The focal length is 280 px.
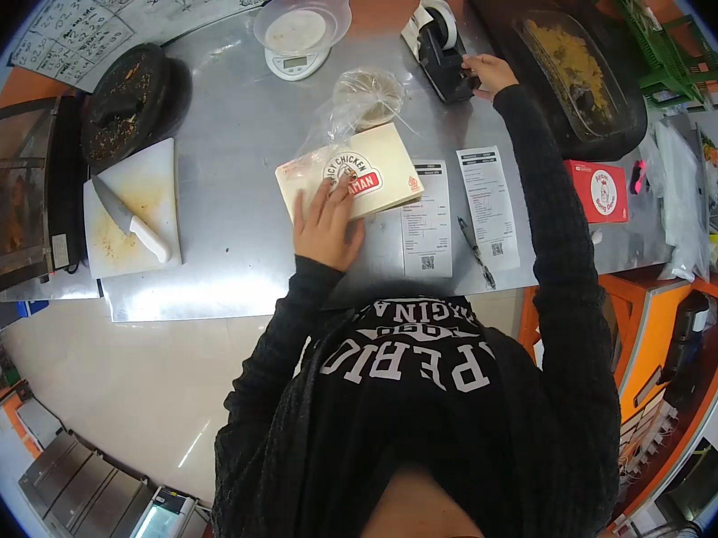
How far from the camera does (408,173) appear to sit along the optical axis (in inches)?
13.69

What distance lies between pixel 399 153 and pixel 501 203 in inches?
7.91

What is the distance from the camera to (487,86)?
266 mm

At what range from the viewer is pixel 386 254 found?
1.433ft

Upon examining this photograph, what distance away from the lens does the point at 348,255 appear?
1.166 ft

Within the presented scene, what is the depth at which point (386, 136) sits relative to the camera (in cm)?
34.5

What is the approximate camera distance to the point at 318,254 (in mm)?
337

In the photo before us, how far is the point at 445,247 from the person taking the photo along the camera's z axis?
1.414 ft

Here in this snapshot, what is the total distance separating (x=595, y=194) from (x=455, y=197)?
276mm

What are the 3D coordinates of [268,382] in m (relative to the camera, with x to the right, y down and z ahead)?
(-0.114, 0.140, 0.310)

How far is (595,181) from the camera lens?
338mm

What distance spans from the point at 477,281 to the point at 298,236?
302 millimetres

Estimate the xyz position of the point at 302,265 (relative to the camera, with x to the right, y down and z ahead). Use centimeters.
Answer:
(-7.5, -0.5, 36.2)

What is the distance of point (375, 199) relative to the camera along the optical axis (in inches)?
13.87

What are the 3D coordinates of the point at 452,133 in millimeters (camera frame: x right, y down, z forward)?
(177, -260, 458)
